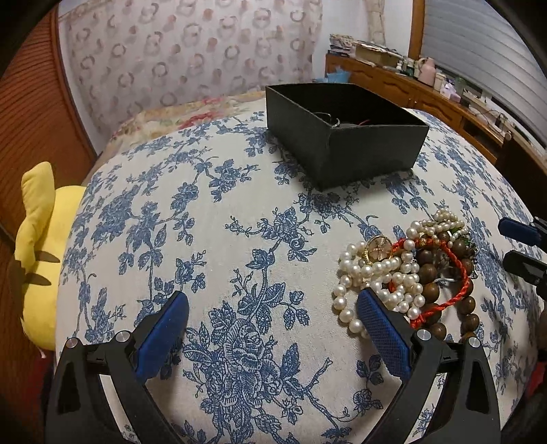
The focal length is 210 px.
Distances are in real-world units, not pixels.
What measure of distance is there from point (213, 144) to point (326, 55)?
2.27 m

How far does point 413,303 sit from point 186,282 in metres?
0.14

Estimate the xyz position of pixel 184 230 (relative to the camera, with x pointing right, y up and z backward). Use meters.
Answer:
(-0.066, 0.001, -0.147)

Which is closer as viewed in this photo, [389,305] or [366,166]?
[389,305]

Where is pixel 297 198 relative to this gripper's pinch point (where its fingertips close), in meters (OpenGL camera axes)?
(0.020, 0.061, -0.033)

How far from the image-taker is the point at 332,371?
0.09 metres

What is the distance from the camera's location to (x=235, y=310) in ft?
0.37

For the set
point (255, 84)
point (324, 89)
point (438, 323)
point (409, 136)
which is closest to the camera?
point (438, 323)

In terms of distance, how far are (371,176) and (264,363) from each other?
17.4 centimetres

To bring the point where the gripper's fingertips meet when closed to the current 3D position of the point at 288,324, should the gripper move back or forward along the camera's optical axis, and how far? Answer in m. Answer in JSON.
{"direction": "back", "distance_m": 0.023}

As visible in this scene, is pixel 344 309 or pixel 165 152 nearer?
pixel 344 309

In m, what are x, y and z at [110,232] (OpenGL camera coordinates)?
(-0.145, 0.000, -0.148)

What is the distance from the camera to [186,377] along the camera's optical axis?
8.8 cm

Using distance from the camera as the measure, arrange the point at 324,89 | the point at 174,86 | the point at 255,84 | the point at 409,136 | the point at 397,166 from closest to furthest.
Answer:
the point at 409,136
the point at 397,166
the point at 324,89
the point at 174,86
the point at 255,84

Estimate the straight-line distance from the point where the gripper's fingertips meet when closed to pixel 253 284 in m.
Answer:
0.01

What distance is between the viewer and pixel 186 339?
0.333ft

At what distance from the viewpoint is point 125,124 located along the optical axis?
2.866 ft

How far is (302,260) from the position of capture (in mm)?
132

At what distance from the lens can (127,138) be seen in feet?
2.62

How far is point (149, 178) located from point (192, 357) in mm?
178

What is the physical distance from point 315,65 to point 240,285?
2.34 m

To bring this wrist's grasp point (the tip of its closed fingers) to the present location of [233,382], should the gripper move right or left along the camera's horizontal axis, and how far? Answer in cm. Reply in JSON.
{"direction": "left", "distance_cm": 2.1}

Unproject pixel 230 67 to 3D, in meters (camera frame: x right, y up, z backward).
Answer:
(-0.384, 1.491, -1.439)

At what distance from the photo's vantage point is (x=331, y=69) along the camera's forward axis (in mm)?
1608

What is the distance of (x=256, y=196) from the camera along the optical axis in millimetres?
166

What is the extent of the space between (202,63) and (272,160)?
1.90m

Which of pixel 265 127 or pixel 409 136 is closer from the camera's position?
pixel 409 136
